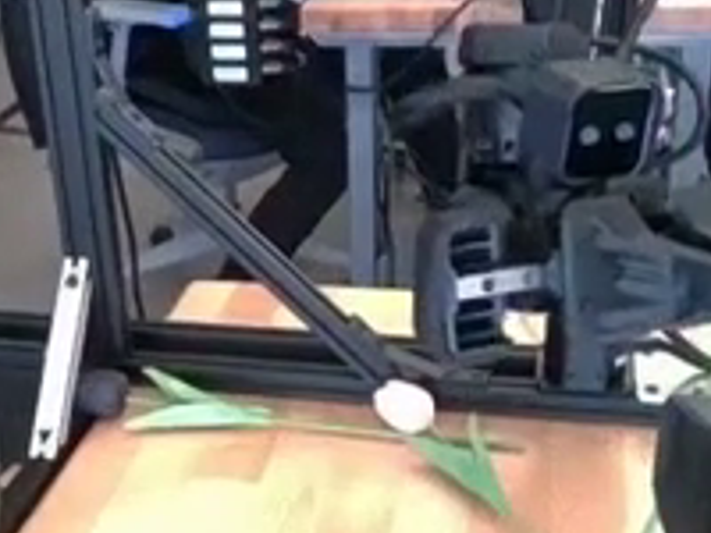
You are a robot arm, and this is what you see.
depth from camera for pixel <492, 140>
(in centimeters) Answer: It's roughly 54.8 cm from the lens.
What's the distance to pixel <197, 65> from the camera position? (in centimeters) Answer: Somewhere near 219.0 cm.
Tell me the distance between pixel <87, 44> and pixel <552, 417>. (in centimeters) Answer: I'd say 41.7 cm.
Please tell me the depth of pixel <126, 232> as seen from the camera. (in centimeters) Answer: Approximately 85.7 cm.
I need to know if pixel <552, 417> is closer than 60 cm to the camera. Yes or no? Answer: No.
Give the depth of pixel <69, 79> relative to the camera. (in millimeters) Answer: The camera is 781 mm from pixel <69, 79>.
